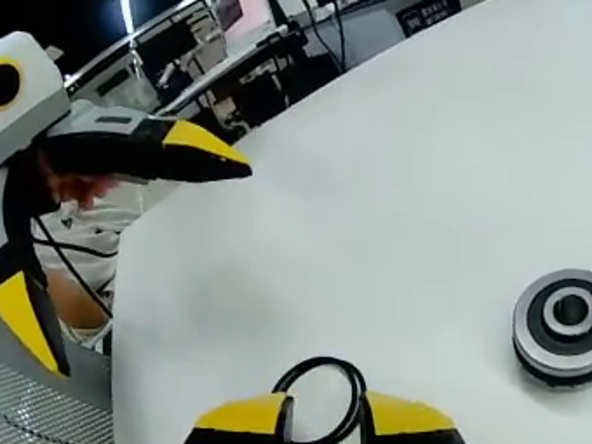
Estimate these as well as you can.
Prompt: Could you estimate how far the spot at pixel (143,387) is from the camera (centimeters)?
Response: 20.5 centimeters

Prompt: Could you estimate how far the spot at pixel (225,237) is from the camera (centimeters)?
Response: 31.2 centimeters

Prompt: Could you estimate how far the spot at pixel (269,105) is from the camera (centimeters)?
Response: 313.0 centimeters

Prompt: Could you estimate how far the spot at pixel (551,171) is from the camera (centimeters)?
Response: 17.3 centimeters

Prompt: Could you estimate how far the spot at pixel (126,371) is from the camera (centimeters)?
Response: 22.9 centimeters

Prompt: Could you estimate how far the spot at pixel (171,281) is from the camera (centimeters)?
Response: 30.0 centimeters

